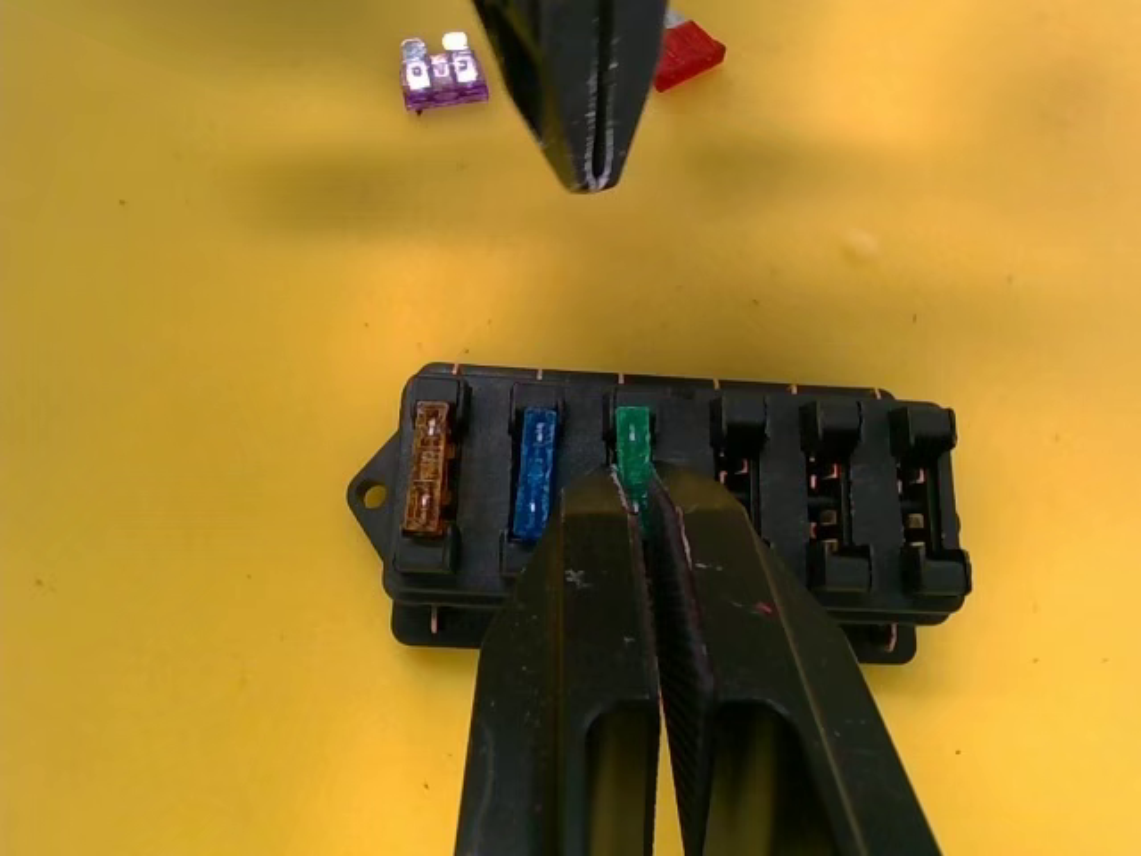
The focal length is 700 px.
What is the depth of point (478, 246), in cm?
14.9
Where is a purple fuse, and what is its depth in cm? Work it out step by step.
Pixel: (446, 79)
Endpoints: (402, 78), (479, 63)
Span in pixels = sqrt((479 - 402)^2 + (78 - 63)^2) = 78 px
Physical span: about 1.8 cm
Depth = focal length * physical span / span in pixels = 700 * 1.8 / 78 = 16.2 cm
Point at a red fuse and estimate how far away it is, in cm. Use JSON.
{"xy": [690, 52], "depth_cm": 16.1}
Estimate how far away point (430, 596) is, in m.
0.107
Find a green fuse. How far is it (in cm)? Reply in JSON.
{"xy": [632, 419], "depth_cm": 10.8}
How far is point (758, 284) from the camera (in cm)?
15.0
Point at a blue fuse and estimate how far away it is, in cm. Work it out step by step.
Pixel: (537, 446)
Endpoints: (528, 541), (542, 408)
Span in pixels = sqrt((542 - 528)^2 + (541 - 408)^2) = 134 px
Physical span: about 2.1 cm
Depth = focal length * physical span / span in pixels = 700 * 2.1 / 134 = 11.0 cm
